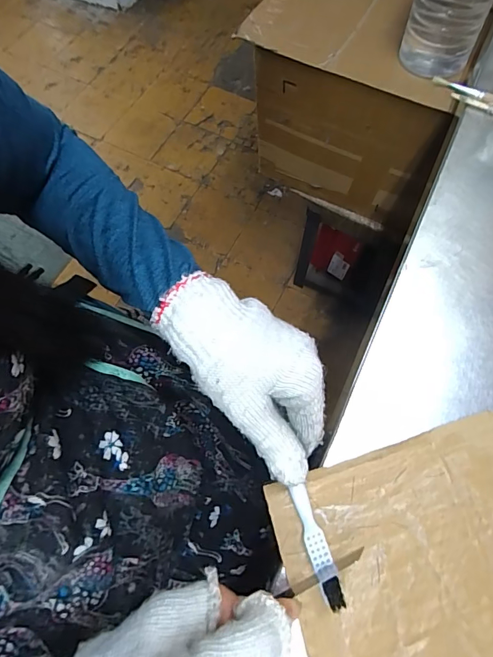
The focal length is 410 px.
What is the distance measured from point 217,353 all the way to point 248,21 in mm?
569

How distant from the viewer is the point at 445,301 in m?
0.320

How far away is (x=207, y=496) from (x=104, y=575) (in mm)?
111

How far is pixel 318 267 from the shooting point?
1.134m

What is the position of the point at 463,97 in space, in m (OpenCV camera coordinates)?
(0.224, -0.239, 0.381)

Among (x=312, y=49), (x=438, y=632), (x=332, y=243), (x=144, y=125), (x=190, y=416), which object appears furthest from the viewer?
(x=144, y=125)

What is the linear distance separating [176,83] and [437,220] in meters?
1.510

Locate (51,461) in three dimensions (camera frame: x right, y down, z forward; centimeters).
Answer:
(-12.1, 8.0, 27.3)

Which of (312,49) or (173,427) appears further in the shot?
(312,49)

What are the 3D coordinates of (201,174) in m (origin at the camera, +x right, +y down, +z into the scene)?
(-0.153, -0.537, 1.356)

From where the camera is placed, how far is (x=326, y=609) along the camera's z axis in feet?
0.847

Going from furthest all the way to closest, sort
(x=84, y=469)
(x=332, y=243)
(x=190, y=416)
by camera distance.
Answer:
1. (x=332, y=243)
2. (x=190, y=416)
3. (x=84, y=469)

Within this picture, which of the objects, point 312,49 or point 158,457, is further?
point 312,49

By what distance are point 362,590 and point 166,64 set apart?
1.748 metres

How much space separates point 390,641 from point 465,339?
0.652ft

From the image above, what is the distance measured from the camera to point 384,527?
10.60 inches

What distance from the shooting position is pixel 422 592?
257mm

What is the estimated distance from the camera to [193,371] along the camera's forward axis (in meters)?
0.256

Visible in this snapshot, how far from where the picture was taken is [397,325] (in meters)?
0.314

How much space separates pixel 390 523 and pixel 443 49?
0.554 m

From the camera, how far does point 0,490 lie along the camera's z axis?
0.254m

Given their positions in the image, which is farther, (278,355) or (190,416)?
(190,416)

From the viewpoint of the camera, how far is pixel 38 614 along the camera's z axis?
0.287m
